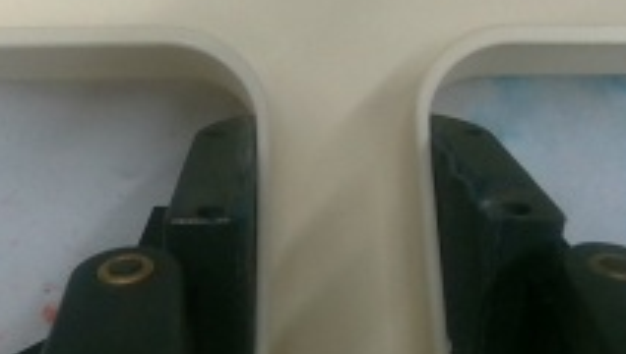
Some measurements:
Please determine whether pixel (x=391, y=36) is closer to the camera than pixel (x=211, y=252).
no

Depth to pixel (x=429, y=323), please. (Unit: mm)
97 mm

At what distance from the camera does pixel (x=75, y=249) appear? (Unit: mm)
115 mm

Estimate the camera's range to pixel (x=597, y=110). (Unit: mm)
121 mm

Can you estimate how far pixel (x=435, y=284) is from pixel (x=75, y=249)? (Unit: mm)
64 mm

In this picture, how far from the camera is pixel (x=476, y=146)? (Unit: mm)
91 mm

